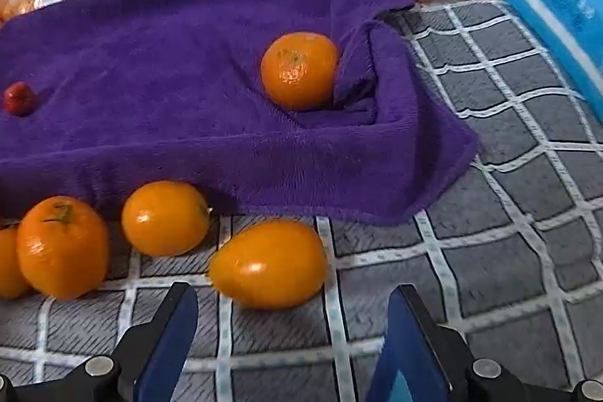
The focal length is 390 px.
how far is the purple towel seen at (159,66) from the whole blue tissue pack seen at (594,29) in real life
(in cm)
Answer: Going straight from the whole blue tissue pack seen at (594,29) to the purple towel seen at (159,66) covers 28.1 centimetres.
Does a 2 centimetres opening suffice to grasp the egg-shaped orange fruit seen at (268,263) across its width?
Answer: no
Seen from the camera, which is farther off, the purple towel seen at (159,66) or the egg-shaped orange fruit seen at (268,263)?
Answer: Of the purple towel seen at (159,66) and the egg-shaped orange fruit seen at (268,263), the more distant from the viewpoint is the purple towel.
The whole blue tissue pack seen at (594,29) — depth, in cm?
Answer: Relative to the camera, the whole blue tissue pack seen at (594,29) sits at a depth of 16.5 centimetres.
